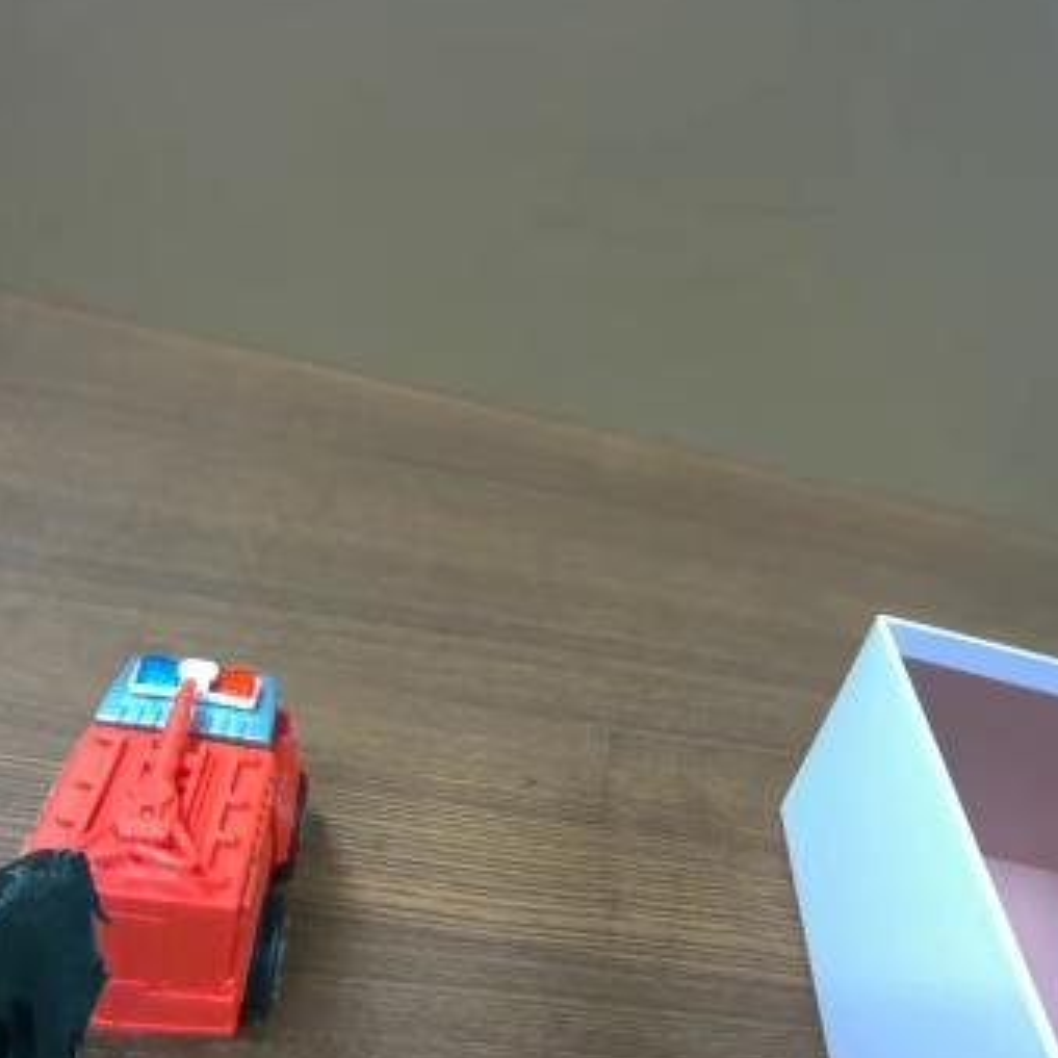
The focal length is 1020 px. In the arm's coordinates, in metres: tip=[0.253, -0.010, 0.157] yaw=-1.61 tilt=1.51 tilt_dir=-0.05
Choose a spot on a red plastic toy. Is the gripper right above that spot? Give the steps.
Red plastic toy: pixel (182, 791)
Spot straight below the gripper: below the picture
Error right in the picture ~ -0.064 m
Error up in the picture ~ 0.100 m
Picture right, in the arm's axes = (cos(yaw), sin(yaw)) = (cos(-1.61), sin(-1.61)) = (-0.039, -0.999)
Picture up, in the arm's axes = (-sin(yaw), cos(yaw)) = (0.999, -0.039)
Move = error right * picture right + error up * picture up = -0.064 * (-0.039, -0.999) + 0.100 * (0.999, -0.039) = (0.102, 0.060) m
Target = tip + move = (0.253, -0.010) + (0.102, 0.060) = (0.355, 0.050) m
Distance to move = sqrt(0.102**2 + 0.060**2) = 0.118 m
Lined up (within 0.02 m)? 0.118 >= 0.02, so no
